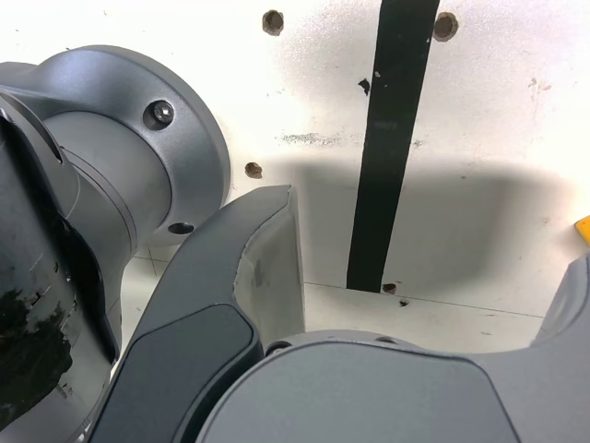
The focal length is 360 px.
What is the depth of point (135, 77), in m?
0.150
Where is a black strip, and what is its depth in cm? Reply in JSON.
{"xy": [407, 20], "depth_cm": 13.1}
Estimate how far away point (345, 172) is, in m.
0.171
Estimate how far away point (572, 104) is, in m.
0.137
